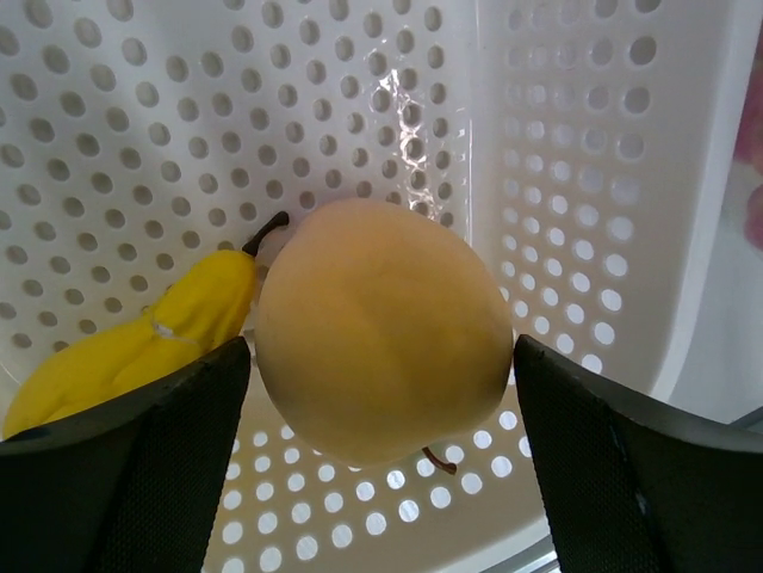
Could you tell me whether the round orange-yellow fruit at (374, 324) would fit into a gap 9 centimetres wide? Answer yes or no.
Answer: yes
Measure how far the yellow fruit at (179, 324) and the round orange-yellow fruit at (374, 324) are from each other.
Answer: That's roughly 6.2 centimetres.
